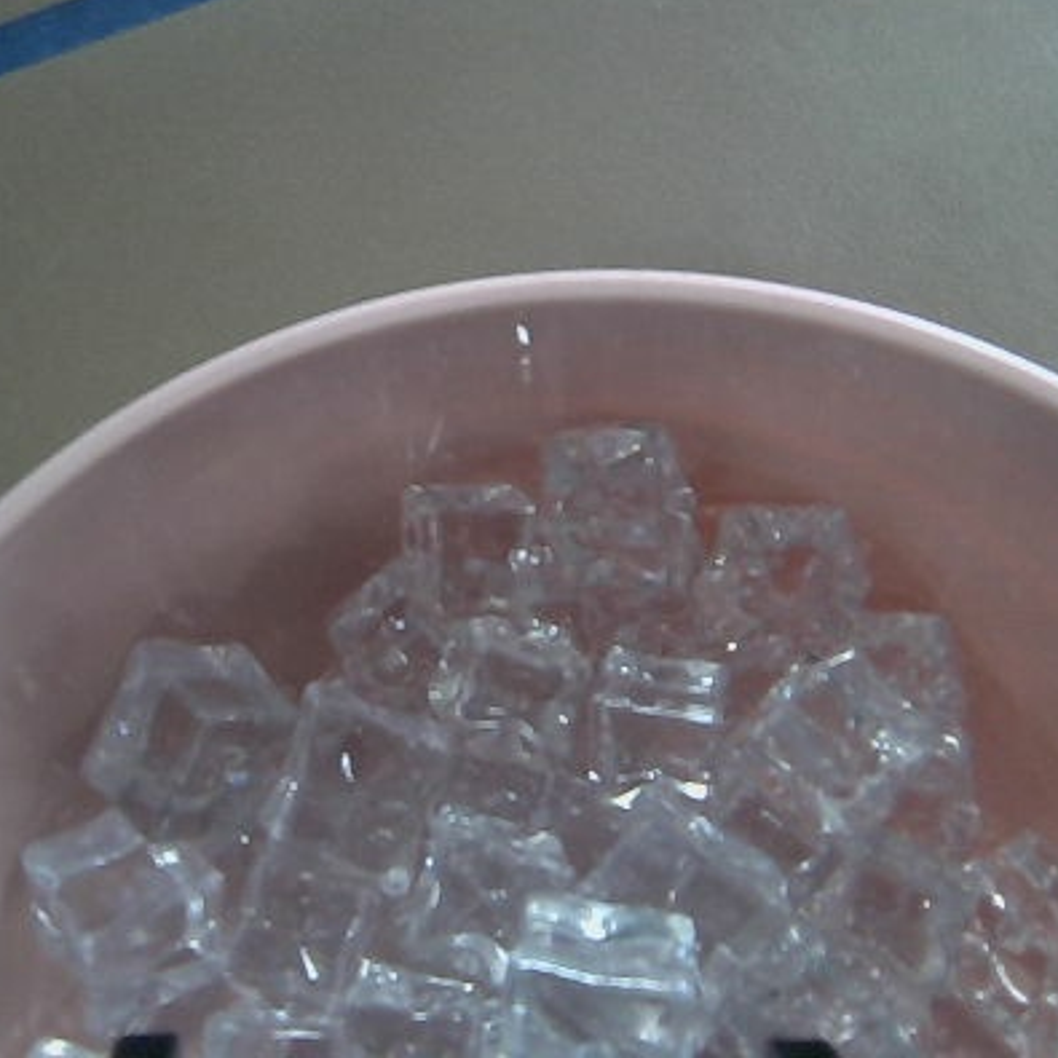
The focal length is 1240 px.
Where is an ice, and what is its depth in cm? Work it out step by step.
Position in the image: (186, 751)
Edge pixels: (150, 833), (232, 647)
Apparent size = √((232 - 150)² + (833 - 647)²) = 203 px
True size ≈ 3.1 cm
Distance from the camera = focal length × true size / apparent size = 1240 × 3.1 / 203 = 18.9 cm
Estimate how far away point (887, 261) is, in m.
0.23
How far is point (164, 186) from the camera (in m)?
0.24
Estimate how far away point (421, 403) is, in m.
0.16
